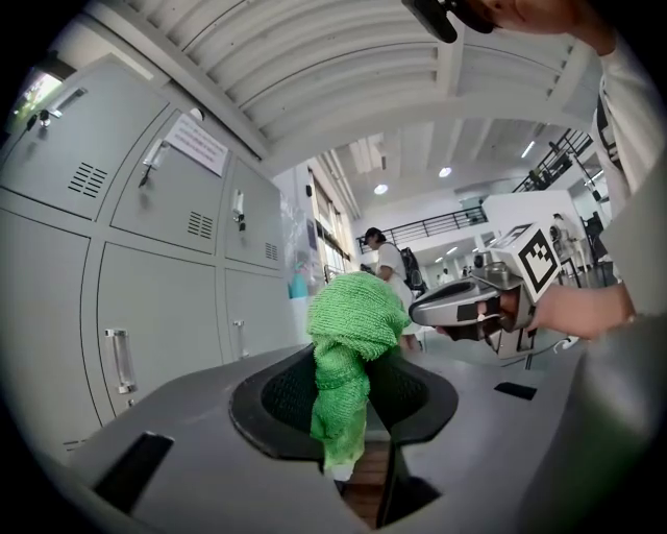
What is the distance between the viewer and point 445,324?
0.492 ft

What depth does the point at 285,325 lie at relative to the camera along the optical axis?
57.6cm

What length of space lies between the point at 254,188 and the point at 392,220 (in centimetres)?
640.0

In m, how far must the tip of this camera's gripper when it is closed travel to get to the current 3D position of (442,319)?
0.121

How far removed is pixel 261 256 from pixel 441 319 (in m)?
0.569

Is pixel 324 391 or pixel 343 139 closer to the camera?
pixel 324 391

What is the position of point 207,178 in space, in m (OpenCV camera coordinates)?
(-0.392, -0.271, 0.367)

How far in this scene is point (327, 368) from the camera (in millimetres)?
86

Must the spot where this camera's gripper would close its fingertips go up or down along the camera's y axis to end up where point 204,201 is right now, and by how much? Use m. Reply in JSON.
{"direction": "up", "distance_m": 0.240}

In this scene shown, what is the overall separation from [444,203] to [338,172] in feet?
15.115

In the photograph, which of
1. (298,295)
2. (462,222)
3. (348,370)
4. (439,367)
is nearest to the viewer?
(439,367)

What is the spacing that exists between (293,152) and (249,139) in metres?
0.439

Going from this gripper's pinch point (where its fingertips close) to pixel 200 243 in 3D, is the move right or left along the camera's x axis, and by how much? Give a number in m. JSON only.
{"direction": "left", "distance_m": 0.357}

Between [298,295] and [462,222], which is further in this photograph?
[462,222]

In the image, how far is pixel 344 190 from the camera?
5153 mm

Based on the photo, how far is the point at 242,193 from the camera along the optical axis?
507mm

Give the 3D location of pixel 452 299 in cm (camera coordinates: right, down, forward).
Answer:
(13.6, 3.8, 15.7)

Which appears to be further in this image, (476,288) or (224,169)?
(224,169)

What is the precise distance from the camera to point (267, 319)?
499mm

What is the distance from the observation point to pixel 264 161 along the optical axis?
1.368m

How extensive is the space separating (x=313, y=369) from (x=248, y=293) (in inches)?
17.48

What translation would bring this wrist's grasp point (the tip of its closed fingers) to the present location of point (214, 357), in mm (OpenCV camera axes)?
(-298, 162, 181)

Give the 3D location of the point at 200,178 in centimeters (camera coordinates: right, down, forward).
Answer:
(-39.7, -26.0, 34.2)

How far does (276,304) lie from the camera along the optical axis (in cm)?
56.8

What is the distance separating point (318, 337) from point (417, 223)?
22.595 feet

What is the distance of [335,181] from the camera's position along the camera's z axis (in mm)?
4645

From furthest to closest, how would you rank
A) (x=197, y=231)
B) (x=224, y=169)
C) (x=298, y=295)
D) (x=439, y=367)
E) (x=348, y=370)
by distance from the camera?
1. (x=298, y=295)
2. (x=224, y=169)
3. (x=197, y=231)
4. (x=348, y=370)
5. (x=439, y=367)
